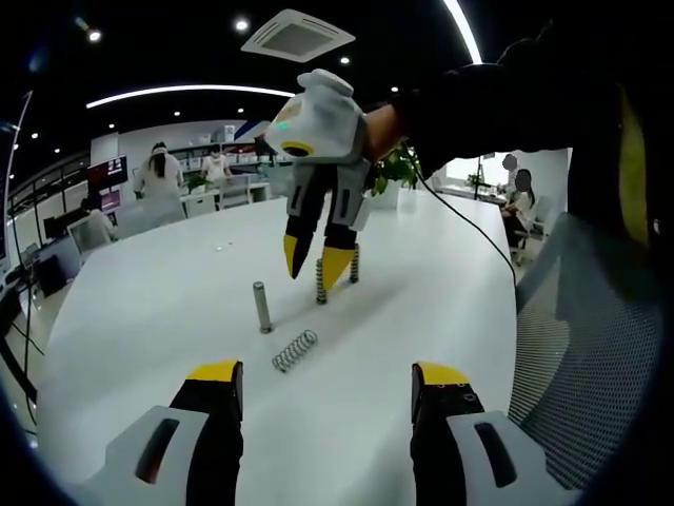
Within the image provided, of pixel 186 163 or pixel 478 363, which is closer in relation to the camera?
pixel 478 363

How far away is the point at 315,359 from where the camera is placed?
0.645 feet

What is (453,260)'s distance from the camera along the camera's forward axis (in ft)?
1.330

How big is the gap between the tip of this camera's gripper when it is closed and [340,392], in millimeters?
67

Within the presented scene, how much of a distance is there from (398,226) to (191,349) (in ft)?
2.015

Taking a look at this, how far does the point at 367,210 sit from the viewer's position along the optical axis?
0.684ft

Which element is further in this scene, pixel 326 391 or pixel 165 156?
pixel 165 156

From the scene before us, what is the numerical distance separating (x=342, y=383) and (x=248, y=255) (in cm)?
34.8

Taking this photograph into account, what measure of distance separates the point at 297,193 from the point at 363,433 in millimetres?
232

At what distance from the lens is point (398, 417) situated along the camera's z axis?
134 mm

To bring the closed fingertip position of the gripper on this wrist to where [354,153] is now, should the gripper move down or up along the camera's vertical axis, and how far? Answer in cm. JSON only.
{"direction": "up", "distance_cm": 15.4}

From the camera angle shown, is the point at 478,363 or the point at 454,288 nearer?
the point at 478,363

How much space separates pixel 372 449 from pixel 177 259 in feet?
1.706

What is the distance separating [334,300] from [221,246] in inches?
14.40

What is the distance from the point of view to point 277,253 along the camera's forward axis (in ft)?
1.488

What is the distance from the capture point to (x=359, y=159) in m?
0.190

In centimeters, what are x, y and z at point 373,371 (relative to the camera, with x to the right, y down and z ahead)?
(3.7, 9.9, 18.1)

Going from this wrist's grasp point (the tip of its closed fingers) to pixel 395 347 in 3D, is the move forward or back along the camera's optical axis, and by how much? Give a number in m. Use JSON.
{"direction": "forward", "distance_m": 0.092}

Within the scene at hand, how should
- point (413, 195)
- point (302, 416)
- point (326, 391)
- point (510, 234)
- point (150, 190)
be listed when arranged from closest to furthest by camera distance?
1. point (302, 416)
2. point (326, 391)
3. point (413, 195)
4. point (150, 190)
5. point (510, 234)

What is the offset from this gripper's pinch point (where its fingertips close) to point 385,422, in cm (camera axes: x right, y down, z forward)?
(3.7, 6.1, 1.6)

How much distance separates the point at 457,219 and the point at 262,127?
6.108 metres

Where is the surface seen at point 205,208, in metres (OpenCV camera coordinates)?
(-1.666, -0.708, 2.546)

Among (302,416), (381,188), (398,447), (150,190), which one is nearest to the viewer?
(398,447)

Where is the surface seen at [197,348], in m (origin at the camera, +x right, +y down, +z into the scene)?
(-0.146, 0.094, 0.197)

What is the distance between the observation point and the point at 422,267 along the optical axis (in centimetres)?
38.2

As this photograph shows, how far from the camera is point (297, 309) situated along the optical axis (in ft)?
0.893

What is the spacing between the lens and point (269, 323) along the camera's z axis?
229mm
